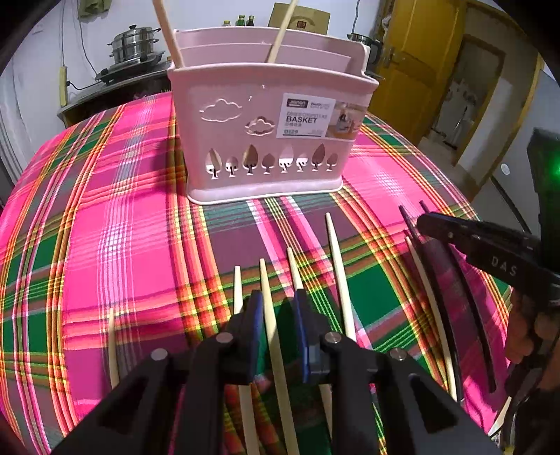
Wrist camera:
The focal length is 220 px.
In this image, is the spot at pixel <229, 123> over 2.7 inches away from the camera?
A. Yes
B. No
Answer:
A.
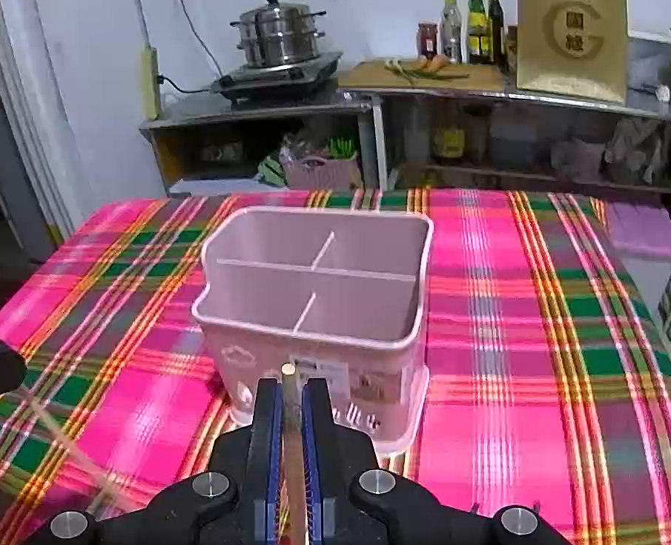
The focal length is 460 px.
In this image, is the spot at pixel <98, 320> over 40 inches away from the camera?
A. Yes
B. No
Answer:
B.
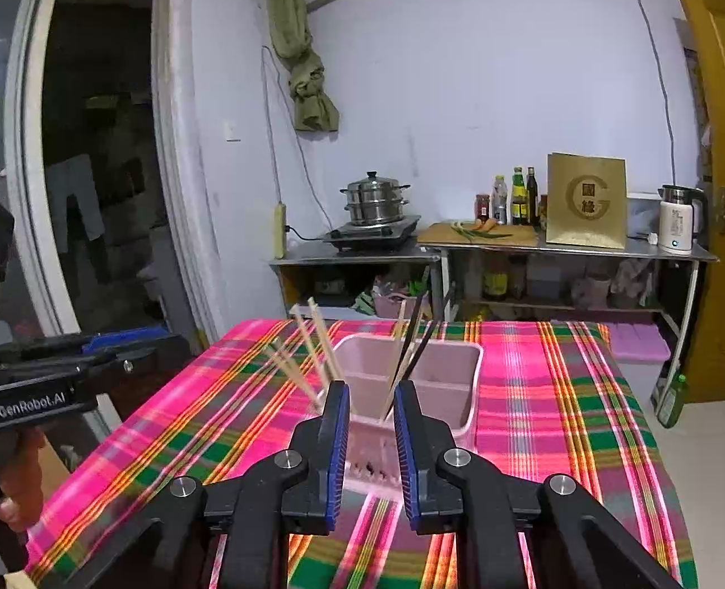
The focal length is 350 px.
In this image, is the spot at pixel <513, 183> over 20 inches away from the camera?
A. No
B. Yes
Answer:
B.
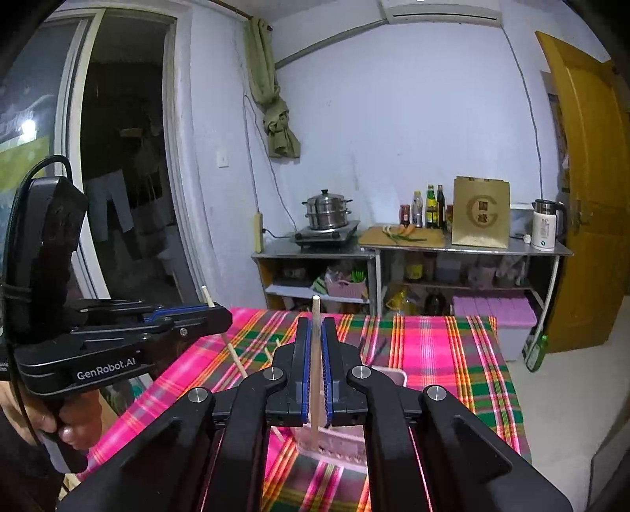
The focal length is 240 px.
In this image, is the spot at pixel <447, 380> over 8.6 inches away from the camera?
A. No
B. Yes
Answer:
B.
